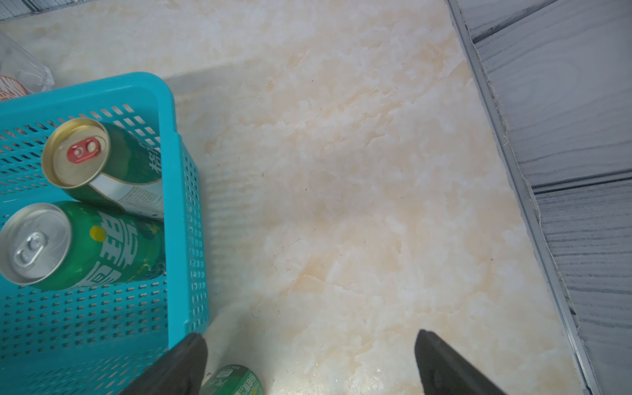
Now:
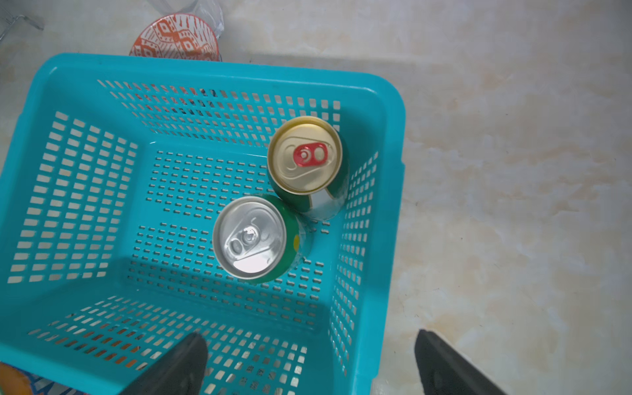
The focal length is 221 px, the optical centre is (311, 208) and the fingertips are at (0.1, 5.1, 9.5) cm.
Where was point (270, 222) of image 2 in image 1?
[54, 221]
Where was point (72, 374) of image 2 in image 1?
out of view
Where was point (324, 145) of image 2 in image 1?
[94, 138]
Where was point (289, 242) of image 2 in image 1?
[80, 231]
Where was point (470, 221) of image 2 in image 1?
[308, 172]
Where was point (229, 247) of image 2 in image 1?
[18, 260]
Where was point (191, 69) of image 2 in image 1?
out of view
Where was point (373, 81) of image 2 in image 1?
[138, 77]
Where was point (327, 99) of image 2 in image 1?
[115, 105]
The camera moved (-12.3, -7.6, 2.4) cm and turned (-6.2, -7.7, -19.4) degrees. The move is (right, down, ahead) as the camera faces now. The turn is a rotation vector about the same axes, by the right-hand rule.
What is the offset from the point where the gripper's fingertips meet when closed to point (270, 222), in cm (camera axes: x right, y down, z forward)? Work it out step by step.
Same point in image 1: (54, 221)
Lens distortion: small
With the camera's turn undone = (54, 221) rotated by (6.2, 7.7, 19.4) degrees = (123, 125)
Disparity in x = 123 - 270 = -147 px
Pixels from centre = 123 - 311 = -188 px
Depth = (focal length × move right - pixels from centre × move ahead) / disparity = (221 × (-12.3) - (-188) × 2.4) / (-147) = (-2718.3 - (-451.2)) / (-147) = -2267.1 / (-147) = 15.4 cm
Right of the camera = (x - centre x) × depth / focal length = (270 - 311) × 15.4 / 221 = -2.9 cm
Down from the camera = (y - centre y) × depth / focal length = (222 - 208) × 15.4 / 221 = 1.0 cm
From the fingertips = (right, down, depth) - fingertips = (-2.9, 1.0, 15.4) - (0.1, 5.1, 9.5) = (-3.0, -4.1, 5.9) cm
Between the fingers? no
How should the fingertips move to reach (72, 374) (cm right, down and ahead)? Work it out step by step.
Same point in image 1: out of view, so can't triangulate
Estimated depth ≈ 17.5 cm
Right of the camera ≈ -19.1 cm
Down from the camera ≈ 12.2 cm
From the fingertips = (right, down, depth) - fingertips = (-19.1, 12.2, 17.5) - (0.1, 5.1, 9.5) = (-19.2, 7.1, 8.0) cm
Between the fingers? no
